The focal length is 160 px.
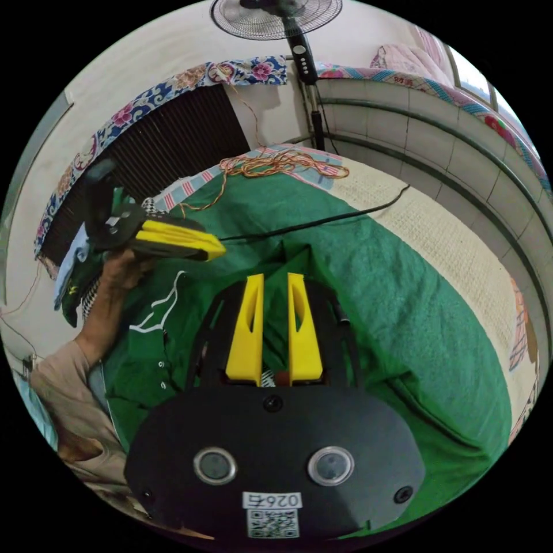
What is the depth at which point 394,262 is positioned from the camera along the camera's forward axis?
27.7cm

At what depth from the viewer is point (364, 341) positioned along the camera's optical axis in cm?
22.3

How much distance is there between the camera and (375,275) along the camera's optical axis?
279 mm

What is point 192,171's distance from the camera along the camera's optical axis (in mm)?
835

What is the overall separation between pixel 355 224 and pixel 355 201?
13.7 centimetres

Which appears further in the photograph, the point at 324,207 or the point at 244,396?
the point at 324,207

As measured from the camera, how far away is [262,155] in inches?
29.06

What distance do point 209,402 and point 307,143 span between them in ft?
5.660

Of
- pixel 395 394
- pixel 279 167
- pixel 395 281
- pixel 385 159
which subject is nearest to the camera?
pixel 395 394

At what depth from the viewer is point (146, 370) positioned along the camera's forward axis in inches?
11.79

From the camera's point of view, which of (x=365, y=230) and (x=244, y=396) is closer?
(x=244, y=396)

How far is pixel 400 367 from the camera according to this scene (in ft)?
0.609

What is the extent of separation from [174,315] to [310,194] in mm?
514

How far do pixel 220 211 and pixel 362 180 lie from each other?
1.728ft

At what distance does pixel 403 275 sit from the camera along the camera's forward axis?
26.1 cm

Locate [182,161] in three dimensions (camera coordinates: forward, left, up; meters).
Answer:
(0.759, 0.586, 0.746)

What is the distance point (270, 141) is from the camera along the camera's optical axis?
1044 mm

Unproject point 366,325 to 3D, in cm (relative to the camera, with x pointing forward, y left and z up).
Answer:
(24.5, -15.5, -7.8)

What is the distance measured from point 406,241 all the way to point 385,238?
3.42 inches

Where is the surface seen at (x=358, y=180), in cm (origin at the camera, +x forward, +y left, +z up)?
(46.1, -29.1, 34.5)

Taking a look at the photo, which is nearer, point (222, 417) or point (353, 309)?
point (222, 417)

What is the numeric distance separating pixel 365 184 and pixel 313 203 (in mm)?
230

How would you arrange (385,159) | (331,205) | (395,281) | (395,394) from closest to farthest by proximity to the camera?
(395,394) → (395,281) → (331,205) → (385,159)
